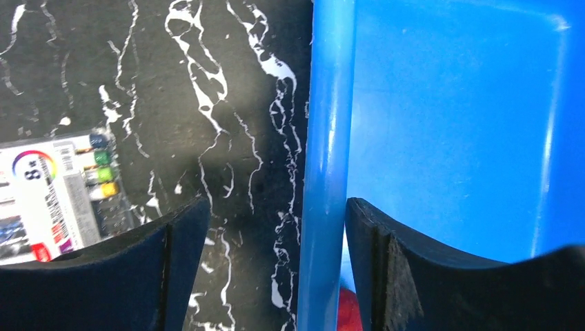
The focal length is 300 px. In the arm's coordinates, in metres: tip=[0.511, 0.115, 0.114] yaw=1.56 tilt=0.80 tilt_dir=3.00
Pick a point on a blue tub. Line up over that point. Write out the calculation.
Blue tub: at (459, 153)
Going straight down, the gripper lands at: (263, 179)
Offset right in the image ~ 0.178 m
Offset up in the image ~ 0.020 m
Image right, in the arm's axes = (cos(yaw), sin(yaw)) = (cos(1.56), sin(1.56)) = (0.011, 1.000)
Image up, in the arm's axes = (-sin(yaw), cos(yaw)) = (-1.000, 0.011)
Move = offset right * image right + offset up * image up = 0.178 * (0.011, 1.000) + 0.020 * (-1.000, 0.011) = (-0.018, 0.178) m
Goal = tip + move = (0.511, 0.115) + (-0.018, 0.178) = (0.493, 0.293) m
Distance to move = sqrt((-0.018)**2 + 0.178**2) = 0.179 m
Lined up to begin with (within 0.02 m)? 0.179 >= 0.02, so no
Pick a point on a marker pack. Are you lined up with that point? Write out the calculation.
Marker pack: at (63, 200)
Going straight down, the gripper lands at: (263, 179)
Offset right in the image ~ -0.138 m
Offset up in the image ~ -0.008 m
Image right, in the arm's axes = (cos(yaw), sin(yaw)) = (cos(1.56), sin(1.56)) = (0.011, 1.000)
Image up, in the arm's axes = (-sin(yaw), cos(yaw)) = (-1.000, 0.011)
Move = offset right * image right + offset up * image up = -0.138 * (0.011, 1.000) + (-0.008) * (-1.000, 0.011) = (0.006, -0.138) m
Goal = tip + move = (0.511, 0.115) + (0.006, -0.138) = (0.517, -0.023) m
Distance to move = sqrt(0.006**2 + (-0.138)**2) = 0.138 m
Lined up (within 0.02 m)? 0.138 >= 0.02, so no
